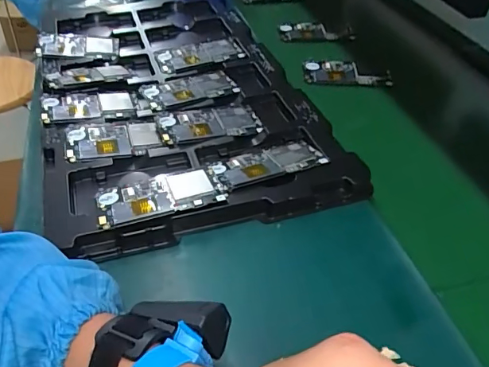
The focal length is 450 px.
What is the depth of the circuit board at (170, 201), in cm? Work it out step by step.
Opposite edges: (99, 214), (224, 185)
Physical size ≈ 12.8 cm
Size in pixels = sqrt((224 - 99)^2 + (214 - 185)^2) = 128 px
Distance from the camera = focal length * physical size / size in pixels = 450 * 12.8 / 128 = 45.0 cm
